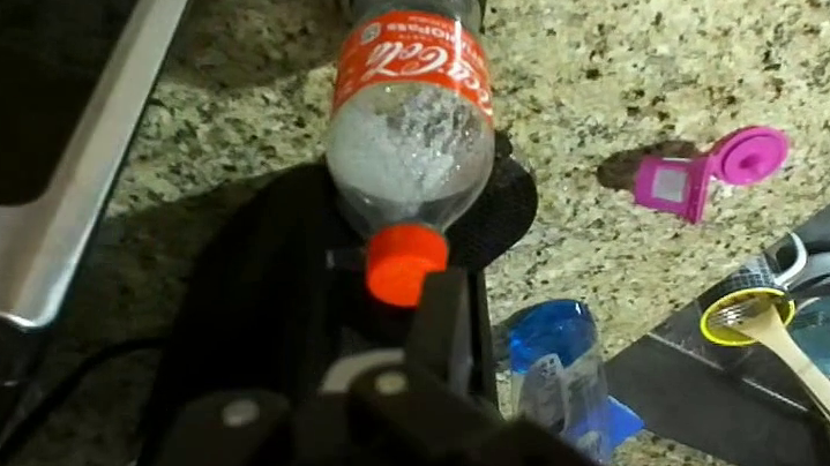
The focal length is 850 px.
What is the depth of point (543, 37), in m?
0.51
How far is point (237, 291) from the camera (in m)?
0.53
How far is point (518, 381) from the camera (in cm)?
69.5
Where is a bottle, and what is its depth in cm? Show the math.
Location: (411, 132)
Endpoints: (331, 116), (492, 116)
Size in the image = 492 - 331 = 161 px
Physical size ≈ 6.8 cm
Depth = focal length * physical size / size in the image = 850 * 6.8 / 161 = 35.9 cm
